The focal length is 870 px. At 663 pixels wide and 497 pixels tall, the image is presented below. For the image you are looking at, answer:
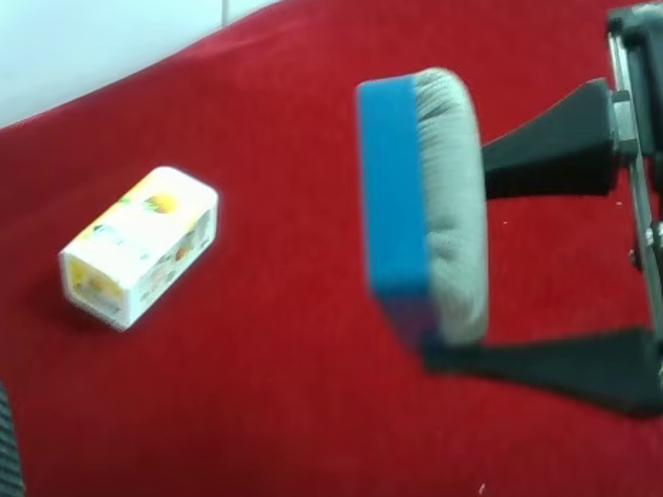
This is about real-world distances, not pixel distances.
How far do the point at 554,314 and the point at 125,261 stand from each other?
0.814 feet

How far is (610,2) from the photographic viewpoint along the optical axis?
0.770m

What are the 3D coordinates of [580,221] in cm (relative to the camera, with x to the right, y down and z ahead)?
(16.4, -1.8, 57.1)

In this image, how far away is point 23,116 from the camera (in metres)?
0.594

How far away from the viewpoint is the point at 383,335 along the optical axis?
49.0cm

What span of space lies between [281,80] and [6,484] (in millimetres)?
536

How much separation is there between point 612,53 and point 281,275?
0.833 ft

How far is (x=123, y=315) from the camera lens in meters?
0.457

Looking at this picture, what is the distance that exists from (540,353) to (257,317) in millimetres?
247

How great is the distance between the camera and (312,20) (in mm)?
690

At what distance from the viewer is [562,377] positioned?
259 mm

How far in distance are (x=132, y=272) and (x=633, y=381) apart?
0.267m

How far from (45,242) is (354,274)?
0.178 m

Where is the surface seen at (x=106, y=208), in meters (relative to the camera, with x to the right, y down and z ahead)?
(-0.134, -0.024, 0.527)

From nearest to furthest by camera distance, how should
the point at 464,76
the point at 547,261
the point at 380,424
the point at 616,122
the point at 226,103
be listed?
the point at 616,122
the point at 380,424
the point at 547,261
the point at 226,103
the point at 464,76

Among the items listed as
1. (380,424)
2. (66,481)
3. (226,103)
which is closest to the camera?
(66,481)

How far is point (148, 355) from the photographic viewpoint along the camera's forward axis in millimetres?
462

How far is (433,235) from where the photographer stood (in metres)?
0.199

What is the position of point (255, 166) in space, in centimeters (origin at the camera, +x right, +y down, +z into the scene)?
(-4.9, -5.3, 56.7)

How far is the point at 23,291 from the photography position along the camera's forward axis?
47.9 centimetres

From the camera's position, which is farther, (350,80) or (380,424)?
(350,80)

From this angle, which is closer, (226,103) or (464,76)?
(226,103)

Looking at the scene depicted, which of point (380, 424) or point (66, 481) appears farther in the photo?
point (380, 424)
